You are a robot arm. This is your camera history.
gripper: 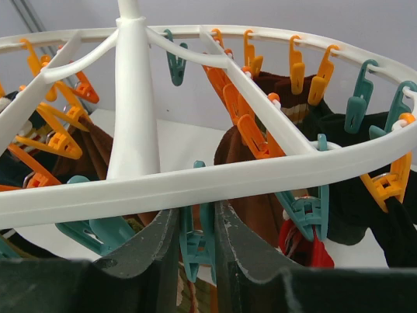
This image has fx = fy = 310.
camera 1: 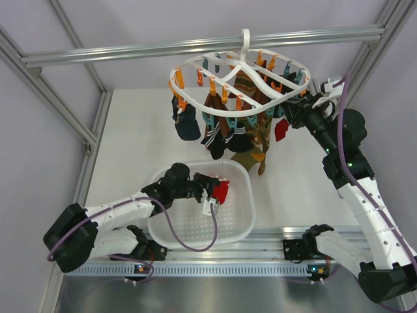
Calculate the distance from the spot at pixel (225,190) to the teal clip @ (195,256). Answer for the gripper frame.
4.8 cm
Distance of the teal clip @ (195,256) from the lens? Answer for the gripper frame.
15.2 cm
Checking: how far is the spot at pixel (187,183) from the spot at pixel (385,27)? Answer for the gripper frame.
47.3 cm
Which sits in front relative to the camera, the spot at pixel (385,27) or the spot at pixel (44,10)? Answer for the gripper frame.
The spot at pixel (385,27)
